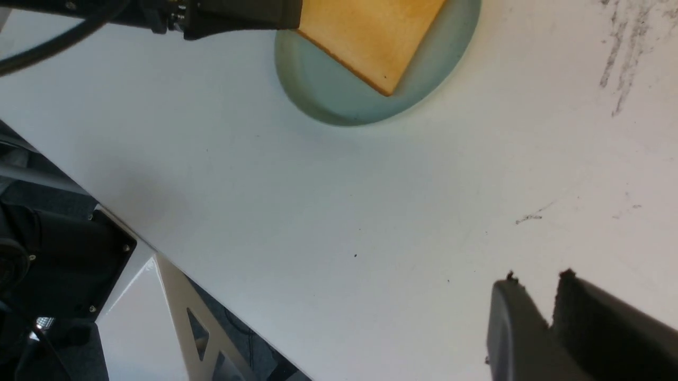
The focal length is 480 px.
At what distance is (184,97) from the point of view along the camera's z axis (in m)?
0.525

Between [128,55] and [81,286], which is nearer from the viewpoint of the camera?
[81,286]

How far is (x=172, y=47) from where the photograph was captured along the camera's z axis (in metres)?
0.554

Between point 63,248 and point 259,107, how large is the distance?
22.5 centimetres

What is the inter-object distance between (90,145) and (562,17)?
0.533 meters

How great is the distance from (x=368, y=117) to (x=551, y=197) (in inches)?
5.96

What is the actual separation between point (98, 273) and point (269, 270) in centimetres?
19.6

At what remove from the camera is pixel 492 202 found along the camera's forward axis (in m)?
0.334

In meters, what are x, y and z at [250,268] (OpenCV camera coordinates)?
(-0.087, 0.061, 0.425)

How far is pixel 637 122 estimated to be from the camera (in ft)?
0.998

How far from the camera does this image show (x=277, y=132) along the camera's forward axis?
44.6 centimetres

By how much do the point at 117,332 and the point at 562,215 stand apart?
0.470 meters

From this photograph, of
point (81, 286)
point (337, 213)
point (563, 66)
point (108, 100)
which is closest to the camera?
point (563, 66)

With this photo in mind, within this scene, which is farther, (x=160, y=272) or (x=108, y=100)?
(x=108, y=100)

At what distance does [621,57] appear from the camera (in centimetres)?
31.6

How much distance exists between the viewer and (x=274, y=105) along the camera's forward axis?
1.500 feet

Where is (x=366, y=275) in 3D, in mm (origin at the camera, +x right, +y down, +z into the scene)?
(14, 59, 368)

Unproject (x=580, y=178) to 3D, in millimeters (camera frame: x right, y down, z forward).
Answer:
(149, -14, 312)

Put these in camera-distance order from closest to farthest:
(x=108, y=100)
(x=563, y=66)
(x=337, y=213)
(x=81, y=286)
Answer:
(x=563, y=66) < (x=337, y=213) < (x=81, y=286) < (x=108, y=100)

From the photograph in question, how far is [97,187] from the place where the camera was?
1.849 feet

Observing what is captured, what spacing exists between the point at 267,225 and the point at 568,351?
0.348 m

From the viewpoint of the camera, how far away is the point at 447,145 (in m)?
0.359

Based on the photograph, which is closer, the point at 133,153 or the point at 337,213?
the point at 337,213
